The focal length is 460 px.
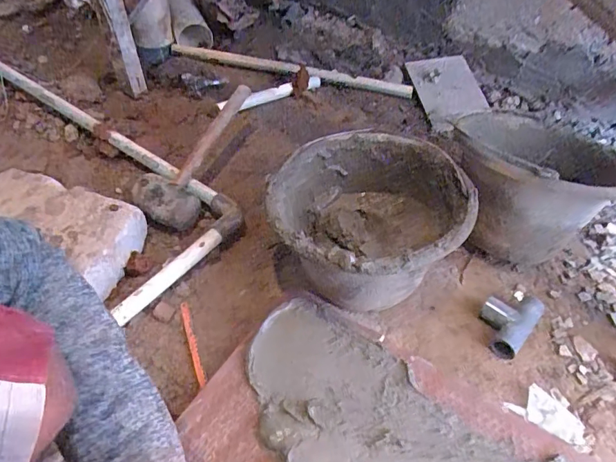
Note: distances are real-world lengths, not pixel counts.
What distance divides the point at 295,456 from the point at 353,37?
40.61 inches

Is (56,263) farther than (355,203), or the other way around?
(355,203)

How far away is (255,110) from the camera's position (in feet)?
3.222

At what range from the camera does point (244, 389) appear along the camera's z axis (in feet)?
1.890

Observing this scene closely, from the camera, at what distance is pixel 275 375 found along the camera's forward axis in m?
0.583

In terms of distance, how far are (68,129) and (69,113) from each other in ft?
0.107

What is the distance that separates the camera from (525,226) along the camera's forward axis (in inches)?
25.29

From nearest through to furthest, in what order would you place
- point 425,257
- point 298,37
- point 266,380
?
point 425,257 < point 266,380 < point 298,37

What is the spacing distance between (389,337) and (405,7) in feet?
2.776

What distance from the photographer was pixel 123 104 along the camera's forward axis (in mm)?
1119

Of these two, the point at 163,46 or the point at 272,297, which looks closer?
the point at 272,297

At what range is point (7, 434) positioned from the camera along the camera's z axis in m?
0.187

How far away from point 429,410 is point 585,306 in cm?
31.8

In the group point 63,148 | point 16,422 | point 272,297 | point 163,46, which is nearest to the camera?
point 16,422

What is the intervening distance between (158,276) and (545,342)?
55.5 cm

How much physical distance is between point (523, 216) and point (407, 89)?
0.500 metres

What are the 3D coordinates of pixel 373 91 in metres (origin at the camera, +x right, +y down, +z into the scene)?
(0.149, -0.314, 1.044)

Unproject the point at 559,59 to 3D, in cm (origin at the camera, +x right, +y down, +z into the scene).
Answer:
(52.0, -35.5, 95.6)

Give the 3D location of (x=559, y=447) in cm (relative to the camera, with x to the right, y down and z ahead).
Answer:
(28.4, 24.5, 52.3)

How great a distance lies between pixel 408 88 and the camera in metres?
1.029

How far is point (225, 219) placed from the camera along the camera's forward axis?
0.747m

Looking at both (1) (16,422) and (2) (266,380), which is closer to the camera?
(1) (16,422)

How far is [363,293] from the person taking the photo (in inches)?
23.33
